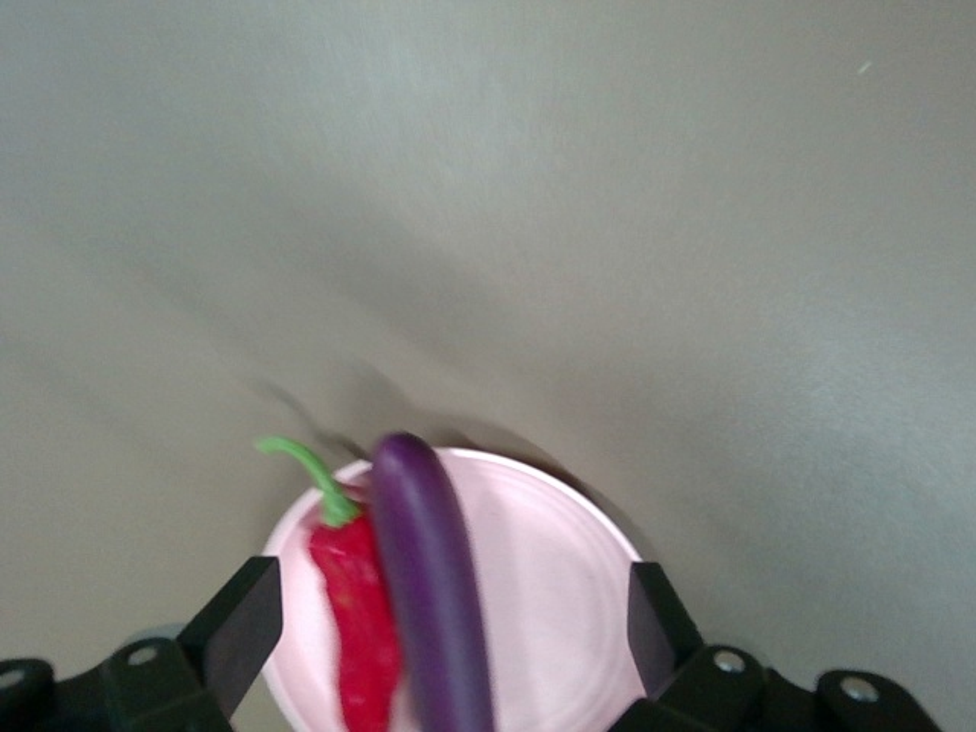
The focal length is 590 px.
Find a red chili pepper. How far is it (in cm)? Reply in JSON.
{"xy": [340, 542], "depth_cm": 26.4}
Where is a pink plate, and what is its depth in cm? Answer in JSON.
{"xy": [554, 560], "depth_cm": 28.5}
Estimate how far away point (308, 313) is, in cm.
28.5
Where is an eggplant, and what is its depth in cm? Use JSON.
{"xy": [421, 532], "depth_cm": 24.0}
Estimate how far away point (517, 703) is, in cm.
30.4
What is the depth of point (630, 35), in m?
0.240
